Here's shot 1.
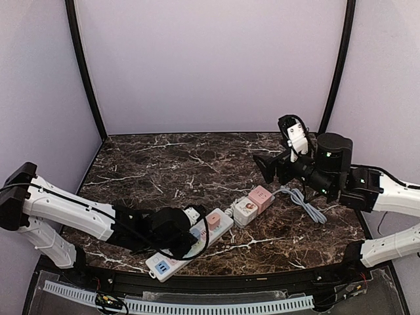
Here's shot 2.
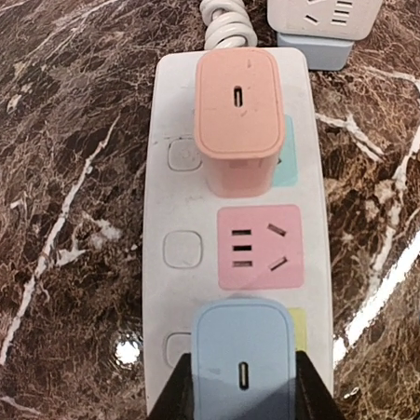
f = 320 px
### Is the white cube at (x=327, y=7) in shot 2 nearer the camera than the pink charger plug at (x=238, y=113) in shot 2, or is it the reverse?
The pink charger plug

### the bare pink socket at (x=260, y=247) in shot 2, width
3.2 centimeters

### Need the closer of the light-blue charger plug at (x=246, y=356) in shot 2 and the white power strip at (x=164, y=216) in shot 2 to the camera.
The light-blue charger plug

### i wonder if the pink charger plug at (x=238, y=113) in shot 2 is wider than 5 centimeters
No

